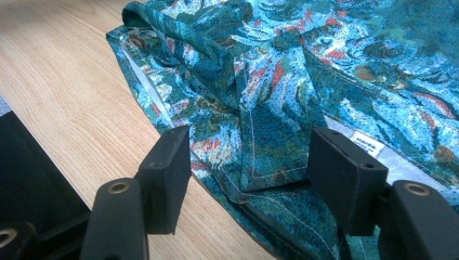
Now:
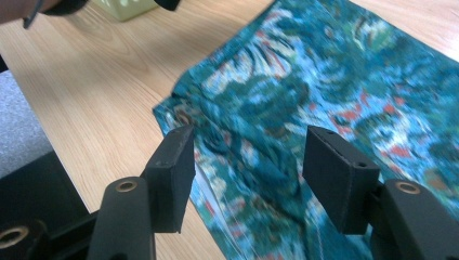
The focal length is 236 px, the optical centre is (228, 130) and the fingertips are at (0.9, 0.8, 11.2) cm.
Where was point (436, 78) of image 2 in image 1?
out of view
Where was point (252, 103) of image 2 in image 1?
[200, 23]
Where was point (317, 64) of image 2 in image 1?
out of view
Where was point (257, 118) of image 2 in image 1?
[203, 33]
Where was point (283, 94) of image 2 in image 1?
[227, 12]
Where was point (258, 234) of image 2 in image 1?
[200, 125]
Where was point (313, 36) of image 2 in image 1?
out of view
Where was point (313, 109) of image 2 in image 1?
[258, 25]
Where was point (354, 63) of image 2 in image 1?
out of view
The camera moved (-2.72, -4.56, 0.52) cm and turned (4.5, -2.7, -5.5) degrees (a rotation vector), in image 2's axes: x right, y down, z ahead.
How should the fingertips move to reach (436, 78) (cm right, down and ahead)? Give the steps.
Match in image 1: out of view, so can't triangulate
Depth ≈ 17.7 cm
Right of the camera ≈ 15.8 cm
Down from the camera ≈ -3.9 cm
Offset = (right, down, depth) - fingertips = (15.8, -3.9, 17.7) - (0.9, 0.8, 11.2) = (14.9, -4.7, 6.5) cm
Would the fingertips close on that exact spot? no
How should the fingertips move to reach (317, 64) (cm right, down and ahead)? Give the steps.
Match in image 1: out of view, so can't triangulate
Depth ≈ 20.0 cm
Right of the camera = (x - centre x) * depth / focal length = (317 - 228) * 20.0 / 236 = 7.5 cm
Down from the camera = (y - centre y) * depth / focal length = (64 - 130) * 20.0 / 236 = -5.6 cm
Offset = (right, down, depth) - fingertips = (7.5, -5.6, 20.0) - (0.9, 0.8, 11.2) = (6.6, -6.4, 8.8) cm
Would the fingertips close on that exact spot? no
